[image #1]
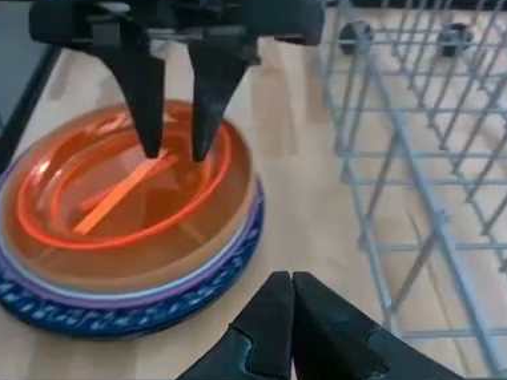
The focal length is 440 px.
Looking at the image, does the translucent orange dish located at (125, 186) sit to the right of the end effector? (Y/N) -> N
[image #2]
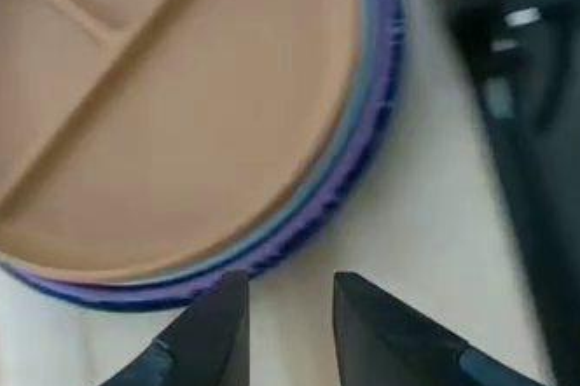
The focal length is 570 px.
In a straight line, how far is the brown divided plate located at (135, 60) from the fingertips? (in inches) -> 5.6 in
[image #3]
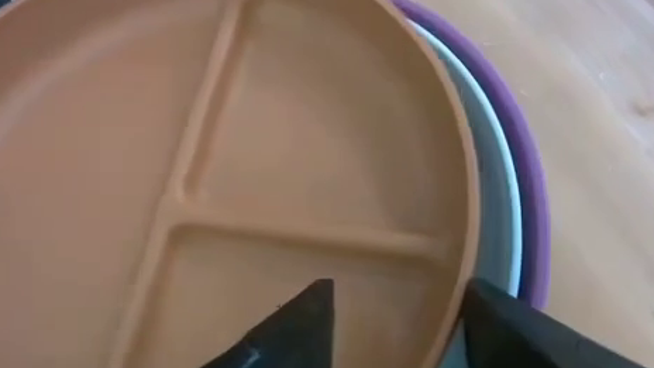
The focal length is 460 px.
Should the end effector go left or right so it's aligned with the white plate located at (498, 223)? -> right
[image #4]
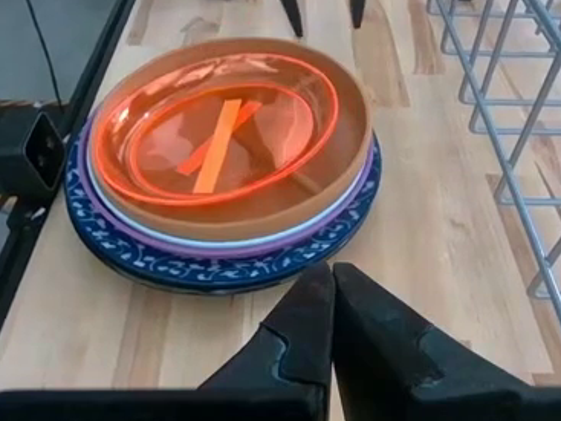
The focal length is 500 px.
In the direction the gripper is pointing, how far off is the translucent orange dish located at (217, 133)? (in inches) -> 9.2 in
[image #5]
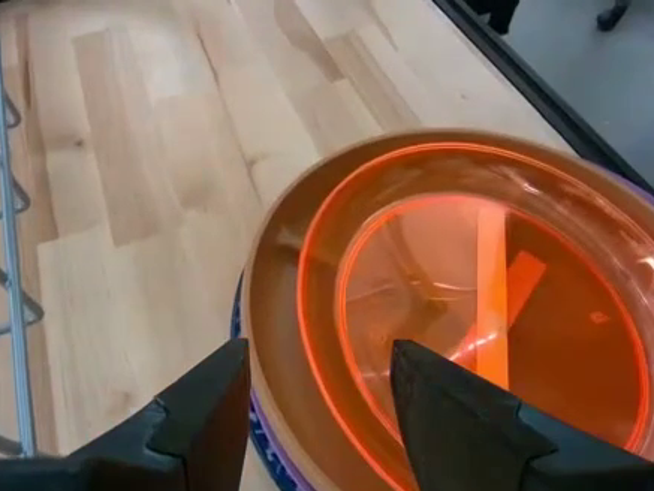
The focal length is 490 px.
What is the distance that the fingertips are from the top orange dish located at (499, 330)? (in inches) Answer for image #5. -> 4.1 in
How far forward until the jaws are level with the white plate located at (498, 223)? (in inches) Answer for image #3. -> 1.0 in
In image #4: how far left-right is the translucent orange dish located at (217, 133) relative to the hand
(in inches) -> 2.6 in left
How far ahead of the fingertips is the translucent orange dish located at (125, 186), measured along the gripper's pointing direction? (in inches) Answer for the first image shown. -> 8.5 in
